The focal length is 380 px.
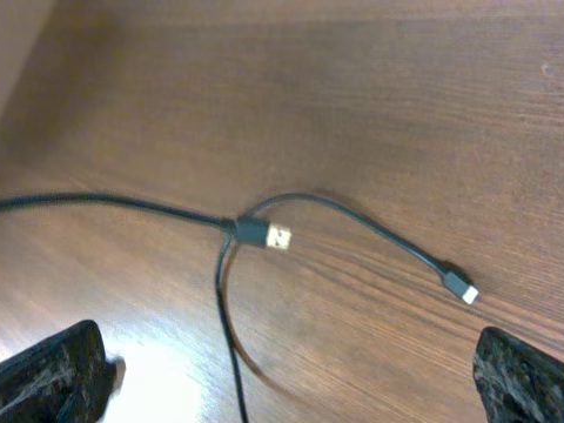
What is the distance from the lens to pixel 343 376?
12.25 inches

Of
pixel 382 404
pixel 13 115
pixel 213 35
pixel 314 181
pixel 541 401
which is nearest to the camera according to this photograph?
pixel 541 401

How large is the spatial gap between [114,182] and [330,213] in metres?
0.330

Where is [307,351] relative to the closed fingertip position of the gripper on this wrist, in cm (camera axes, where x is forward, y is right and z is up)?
(23.7, 2.0, -8.8)

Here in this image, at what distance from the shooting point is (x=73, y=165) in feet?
1.956

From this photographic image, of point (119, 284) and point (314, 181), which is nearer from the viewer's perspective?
point (314, 181)

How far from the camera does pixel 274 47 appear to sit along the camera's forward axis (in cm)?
45.4

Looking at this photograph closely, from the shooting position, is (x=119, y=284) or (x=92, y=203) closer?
(x=119, y=284)

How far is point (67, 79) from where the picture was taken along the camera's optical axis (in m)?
0.684

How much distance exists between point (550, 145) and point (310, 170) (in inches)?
7.95

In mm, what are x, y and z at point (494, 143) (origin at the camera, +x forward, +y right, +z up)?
(303, 172, 55)

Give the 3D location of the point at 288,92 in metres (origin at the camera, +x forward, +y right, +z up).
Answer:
(0.424, 0.008, 0.133)

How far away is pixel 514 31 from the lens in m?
0.320

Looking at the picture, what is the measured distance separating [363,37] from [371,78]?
0.054 meters

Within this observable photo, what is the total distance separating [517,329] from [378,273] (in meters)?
0.107

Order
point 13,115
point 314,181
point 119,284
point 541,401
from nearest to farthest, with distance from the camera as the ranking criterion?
point 541,401
point 314,181
point 119,284
point 13,115

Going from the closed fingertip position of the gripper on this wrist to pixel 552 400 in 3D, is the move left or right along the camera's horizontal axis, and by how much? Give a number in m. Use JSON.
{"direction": "right", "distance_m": 0.047}

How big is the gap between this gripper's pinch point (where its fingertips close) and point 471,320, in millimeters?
233

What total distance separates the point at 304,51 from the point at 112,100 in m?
0.333

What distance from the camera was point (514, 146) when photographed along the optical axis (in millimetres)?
295

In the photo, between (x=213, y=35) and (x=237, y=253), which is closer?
(x=237, y=253)

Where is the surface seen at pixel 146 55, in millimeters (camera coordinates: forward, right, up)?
(584, -207, 238)

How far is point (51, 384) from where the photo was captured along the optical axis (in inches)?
2.95

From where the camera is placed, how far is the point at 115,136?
0.562 meters

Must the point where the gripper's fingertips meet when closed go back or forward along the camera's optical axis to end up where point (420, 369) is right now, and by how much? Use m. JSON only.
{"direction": "forward", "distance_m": 0.190}

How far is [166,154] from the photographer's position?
496mm

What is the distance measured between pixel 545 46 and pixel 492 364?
32.4cm
